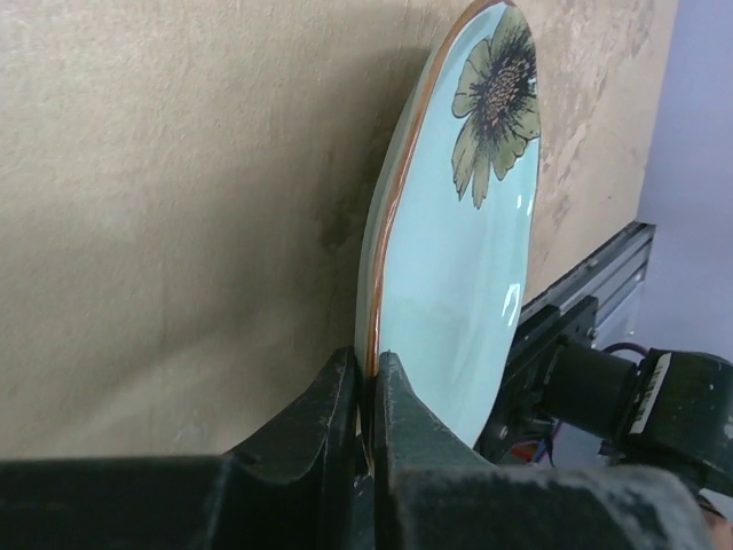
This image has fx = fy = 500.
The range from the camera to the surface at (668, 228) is 0.563 metres.
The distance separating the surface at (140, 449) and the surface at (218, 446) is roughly 0.029 metres.
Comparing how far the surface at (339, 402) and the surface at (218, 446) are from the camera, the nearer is the surface at (339, 402).
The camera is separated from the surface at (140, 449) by 0.153 metres.
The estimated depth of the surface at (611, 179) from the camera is 0.423 metres.
